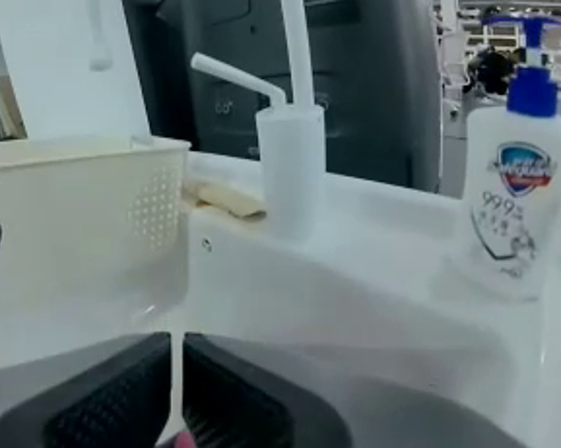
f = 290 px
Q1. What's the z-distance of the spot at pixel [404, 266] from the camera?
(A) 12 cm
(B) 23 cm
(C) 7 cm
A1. B

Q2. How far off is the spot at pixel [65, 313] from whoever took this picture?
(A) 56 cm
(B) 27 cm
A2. B

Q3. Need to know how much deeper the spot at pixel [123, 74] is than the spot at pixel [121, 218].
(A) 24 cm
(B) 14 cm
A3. A

